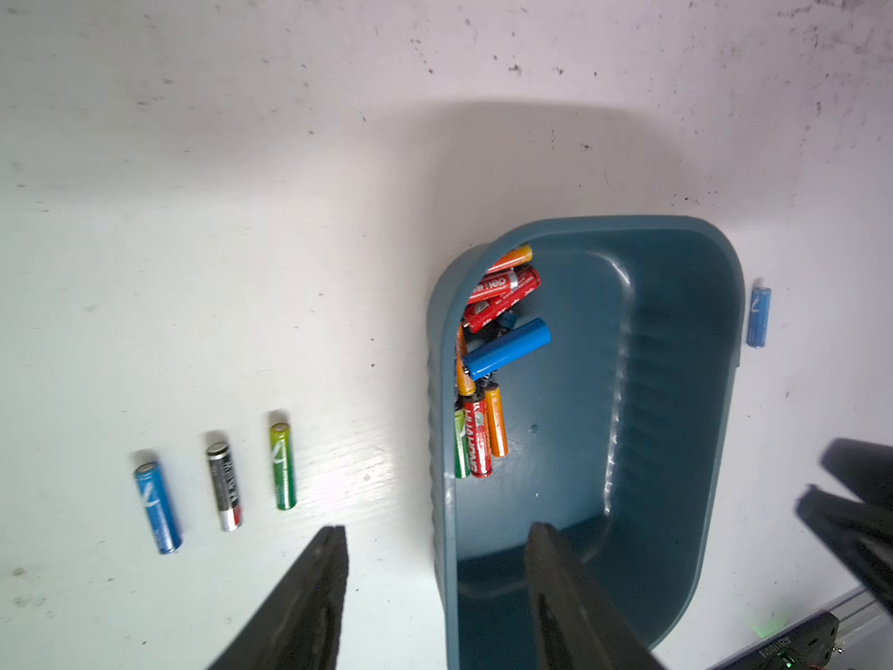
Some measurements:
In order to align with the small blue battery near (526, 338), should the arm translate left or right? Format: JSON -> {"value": "right"}
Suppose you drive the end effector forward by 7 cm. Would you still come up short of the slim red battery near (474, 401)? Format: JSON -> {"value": true}
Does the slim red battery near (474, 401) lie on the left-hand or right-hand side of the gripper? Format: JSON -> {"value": "right"}
